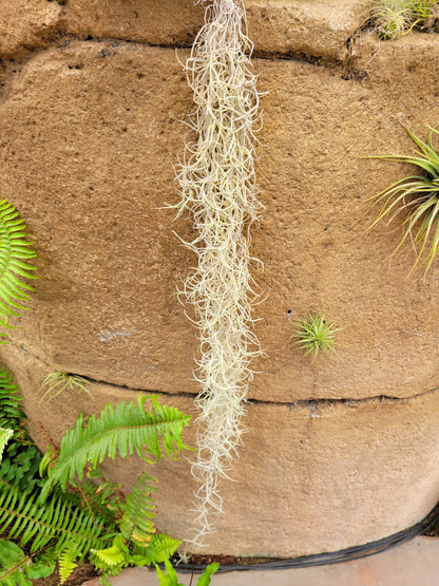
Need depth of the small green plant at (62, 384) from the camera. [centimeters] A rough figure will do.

About 100 centimeters.

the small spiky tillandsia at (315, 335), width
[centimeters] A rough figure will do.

I'd put it at 8 centimeters.

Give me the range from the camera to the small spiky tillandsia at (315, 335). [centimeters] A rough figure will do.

I'd estimate 89 centimeters.

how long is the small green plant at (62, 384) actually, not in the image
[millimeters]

Somewhere around 94 millimeters.

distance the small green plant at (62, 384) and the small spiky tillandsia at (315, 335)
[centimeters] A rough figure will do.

Approximately 49 centimeters.

